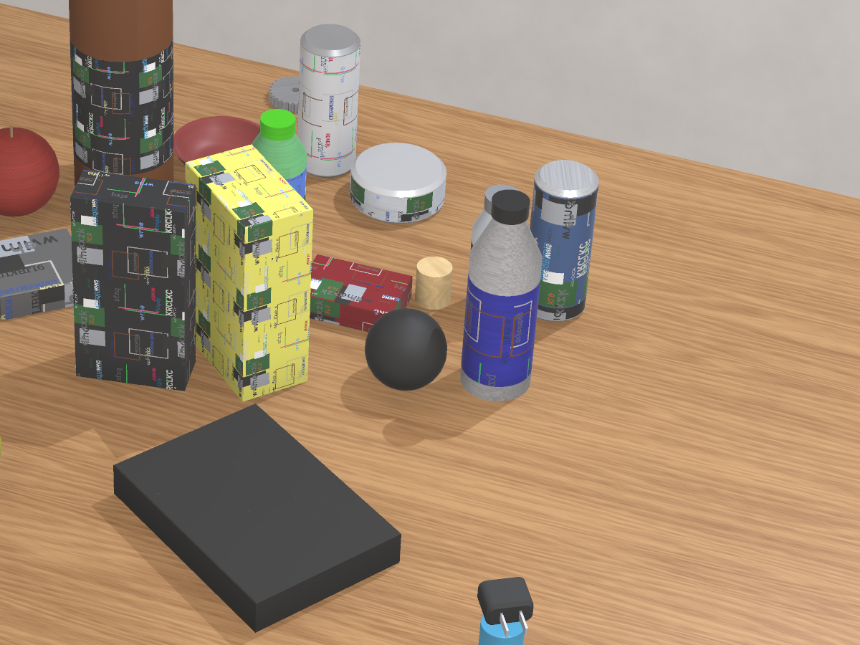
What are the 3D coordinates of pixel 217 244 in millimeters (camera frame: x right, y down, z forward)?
(-167, -61, 2079)

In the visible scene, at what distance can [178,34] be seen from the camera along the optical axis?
2749 mm

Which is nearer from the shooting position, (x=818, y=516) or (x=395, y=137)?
(x=818, y=516)

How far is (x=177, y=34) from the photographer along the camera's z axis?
9.019ft

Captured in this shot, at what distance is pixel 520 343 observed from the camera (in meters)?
2.115

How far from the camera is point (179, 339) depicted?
2101 mm

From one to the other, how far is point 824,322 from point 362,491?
46.0 centimetres

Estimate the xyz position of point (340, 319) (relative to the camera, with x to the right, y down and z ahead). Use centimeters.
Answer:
(-7.4, -0.2, 220.9)

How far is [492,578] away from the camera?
1.975 m

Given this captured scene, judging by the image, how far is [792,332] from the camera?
2.241 meters

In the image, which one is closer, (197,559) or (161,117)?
(197,559)

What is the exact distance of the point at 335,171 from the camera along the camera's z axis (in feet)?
7.814

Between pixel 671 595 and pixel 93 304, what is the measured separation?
511 millimetres

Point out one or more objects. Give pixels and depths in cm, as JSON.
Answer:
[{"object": "box", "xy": [256, 516], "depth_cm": 197.1}, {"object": "bottle", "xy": [502, 303], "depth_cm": 208.5}]

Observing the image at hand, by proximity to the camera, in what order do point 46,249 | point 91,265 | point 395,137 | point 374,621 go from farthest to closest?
1. point 395,137
2. point 46,249
3. point 91,265
4. point 374,621

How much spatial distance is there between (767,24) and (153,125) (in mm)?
616

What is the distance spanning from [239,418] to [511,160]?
484 mm

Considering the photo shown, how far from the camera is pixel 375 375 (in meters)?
2.127
